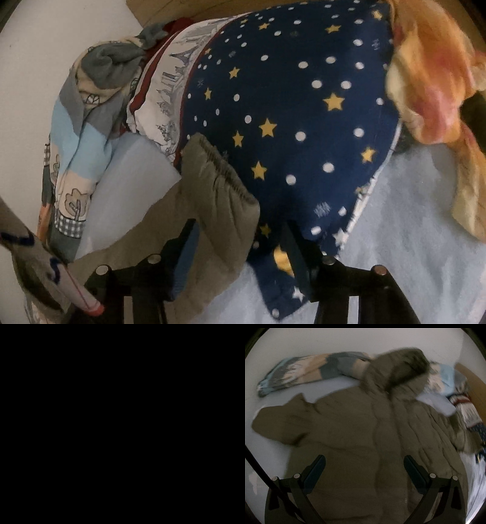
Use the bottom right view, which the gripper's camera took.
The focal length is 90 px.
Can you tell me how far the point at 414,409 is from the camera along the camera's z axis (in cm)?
28.8

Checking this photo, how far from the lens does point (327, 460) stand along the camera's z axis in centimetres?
15.8

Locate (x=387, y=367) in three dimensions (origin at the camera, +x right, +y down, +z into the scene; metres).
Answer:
(0.077, -0.205, 0.253)

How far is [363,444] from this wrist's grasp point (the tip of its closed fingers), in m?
0.059

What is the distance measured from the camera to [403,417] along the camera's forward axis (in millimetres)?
256

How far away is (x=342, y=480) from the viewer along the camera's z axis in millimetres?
137

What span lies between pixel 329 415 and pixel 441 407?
554 mm

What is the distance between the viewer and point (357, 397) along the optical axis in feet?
0.924

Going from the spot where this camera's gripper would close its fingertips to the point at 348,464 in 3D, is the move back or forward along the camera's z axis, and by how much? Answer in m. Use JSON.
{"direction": "forward", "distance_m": 0.028}

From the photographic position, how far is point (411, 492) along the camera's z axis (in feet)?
0.418

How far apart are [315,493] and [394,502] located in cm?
13.9

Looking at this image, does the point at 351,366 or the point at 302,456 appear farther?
the point at 351,366

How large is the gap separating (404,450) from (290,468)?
24.8 centimetres

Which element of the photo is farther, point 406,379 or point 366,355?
point 366,355

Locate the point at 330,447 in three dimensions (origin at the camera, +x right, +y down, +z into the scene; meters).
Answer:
(-0.070, 0.037, 0.176)

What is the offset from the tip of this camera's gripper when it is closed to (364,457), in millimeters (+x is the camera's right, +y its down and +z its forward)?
(-1, 19, 41)

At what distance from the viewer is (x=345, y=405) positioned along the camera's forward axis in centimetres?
26.0

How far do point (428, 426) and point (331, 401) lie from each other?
318 millimetres

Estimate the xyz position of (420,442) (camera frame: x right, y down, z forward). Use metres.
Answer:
(0.143, 0.036, 0.204)

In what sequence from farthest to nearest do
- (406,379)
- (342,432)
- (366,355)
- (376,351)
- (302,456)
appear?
(376,351), (366,355), (406,379), (342,432), (302,456)

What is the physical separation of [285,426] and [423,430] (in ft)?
1.259

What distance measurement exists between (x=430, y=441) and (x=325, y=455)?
26.1 cm

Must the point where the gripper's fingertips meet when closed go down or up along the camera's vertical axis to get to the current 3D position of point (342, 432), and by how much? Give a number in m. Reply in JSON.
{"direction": "up", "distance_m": 0.027}

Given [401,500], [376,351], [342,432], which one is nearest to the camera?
[401,500]

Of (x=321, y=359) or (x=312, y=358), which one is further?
(x=312, y=358)

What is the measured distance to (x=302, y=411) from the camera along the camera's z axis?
0.205m

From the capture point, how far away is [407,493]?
0.128 m
